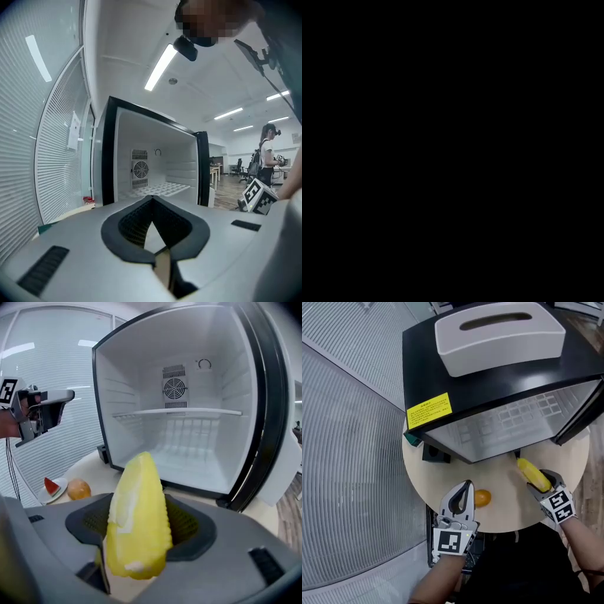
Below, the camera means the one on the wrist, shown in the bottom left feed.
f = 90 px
Query: what depth is the spot at <169, 393> at
(Unit: cm)
Result: 32 cm
Query: What depth does the camera see the yellow corn cob at <135, 520> at (cm)?
Result: 7 cm
Query: please estimate depth for the orange at <78, 489>
(Unit: cm)
Result: 19 cm
Query: Who's closer to the camera, the spot at <184, 410> or the spot at <117, 442>?
Result: the spot at <184, 410>
Query: What distance is there between the orange at <78, 489> and the spot at <75, 428> (cm)?
Result: 66 cm
Query: Checking: how far is the spot at <177, 435> from my camera right now (cm)?
Result: 39 cm
